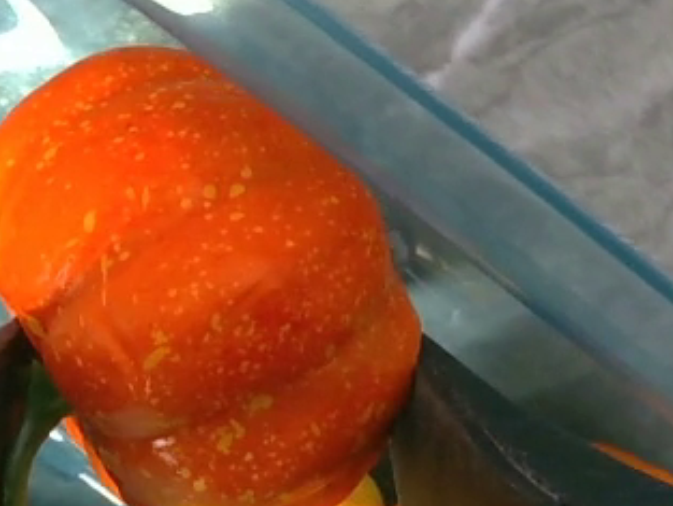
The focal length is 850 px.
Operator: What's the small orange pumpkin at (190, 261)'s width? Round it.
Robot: My estimate is 2 inches.
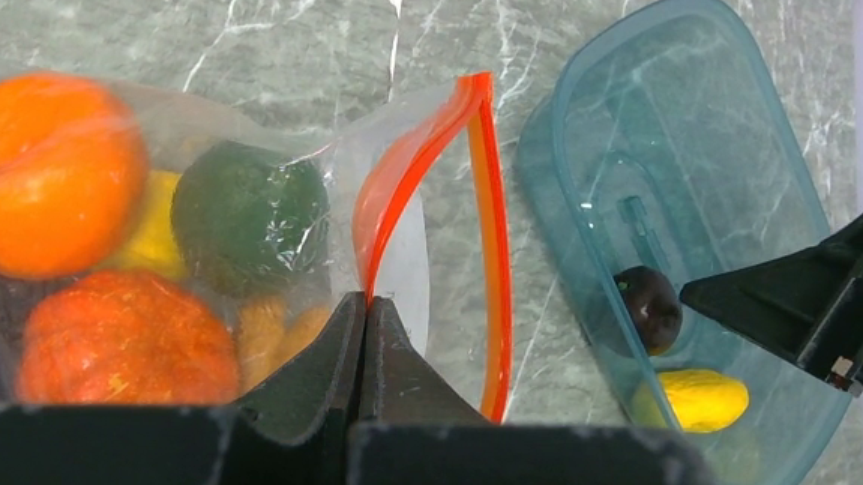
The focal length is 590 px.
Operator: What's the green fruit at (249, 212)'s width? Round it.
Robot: My estimate is 3 inches.
